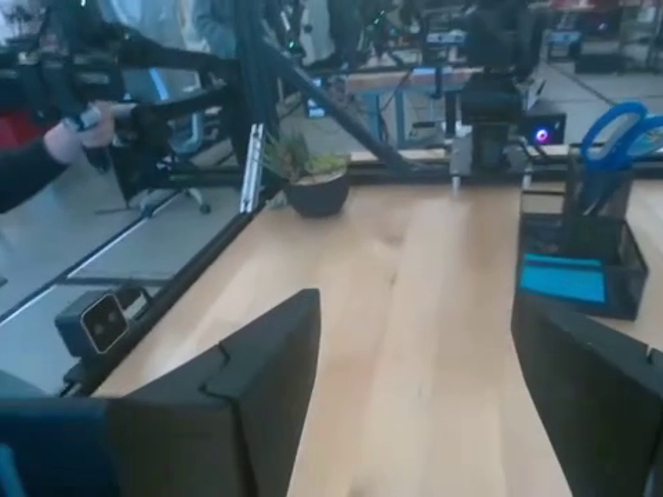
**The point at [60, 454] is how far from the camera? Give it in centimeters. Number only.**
3.8

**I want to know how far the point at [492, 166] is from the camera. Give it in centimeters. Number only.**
67.7

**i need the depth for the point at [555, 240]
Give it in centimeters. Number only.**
46.3

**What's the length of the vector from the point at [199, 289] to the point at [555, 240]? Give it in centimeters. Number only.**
39.7

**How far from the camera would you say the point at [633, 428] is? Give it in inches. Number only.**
2.4

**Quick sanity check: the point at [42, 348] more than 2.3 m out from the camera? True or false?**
False

